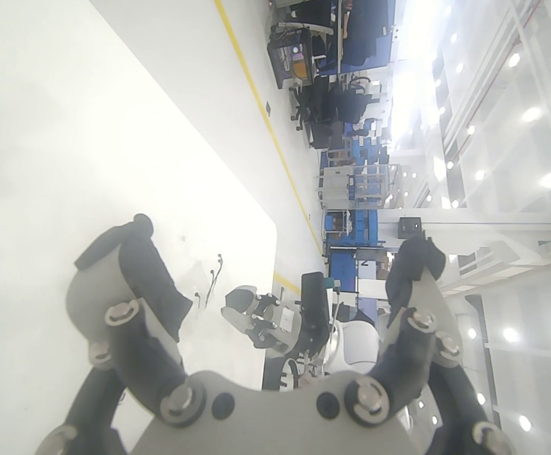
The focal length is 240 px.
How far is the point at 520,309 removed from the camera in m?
4.42

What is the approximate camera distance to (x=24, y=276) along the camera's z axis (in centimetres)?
21.9

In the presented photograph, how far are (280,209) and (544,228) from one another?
171.59 inches

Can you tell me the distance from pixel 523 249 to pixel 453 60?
4329 mm

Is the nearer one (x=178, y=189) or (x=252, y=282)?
(x=178, y=189)

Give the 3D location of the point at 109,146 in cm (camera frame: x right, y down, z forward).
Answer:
(-19.6, -9.6, 29.6)

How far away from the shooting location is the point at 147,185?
34.7 centimetres

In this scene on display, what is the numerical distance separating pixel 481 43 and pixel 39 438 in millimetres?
7374

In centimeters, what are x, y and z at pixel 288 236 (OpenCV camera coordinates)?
(18.9, 13.0, 349.1)

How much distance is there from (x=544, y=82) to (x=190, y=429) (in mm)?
5982

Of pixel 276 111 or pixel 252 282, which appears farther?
pixel 276 111

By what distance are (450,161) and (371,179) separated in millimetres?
1850

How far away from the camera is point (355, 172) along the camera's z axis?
5868mm

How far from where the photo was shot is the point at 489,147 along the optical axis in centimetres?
483.2

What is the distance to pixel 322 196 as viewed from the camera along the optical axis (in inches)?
235.17

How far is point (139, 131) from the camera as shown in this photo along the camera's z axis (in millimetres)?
338

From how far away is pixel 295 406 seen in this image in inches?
2.43

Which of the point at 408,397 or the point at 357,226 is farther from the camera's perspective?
the point at 357,226

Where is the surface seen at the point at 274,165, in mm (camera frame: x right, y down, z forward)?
(-6, -755, 2974)

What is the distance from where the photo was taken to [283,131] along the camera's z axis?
333.0 centimetres

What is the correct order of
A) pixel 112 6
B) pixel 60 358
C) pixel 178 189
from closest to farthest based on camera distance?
pixel 60 358 < pixel 178 189 < pixel 112 6

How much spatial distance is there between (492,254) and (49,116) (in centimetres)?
617.9

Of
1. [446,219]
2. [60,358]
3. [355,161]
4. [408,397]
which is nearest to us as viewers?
[408,397]
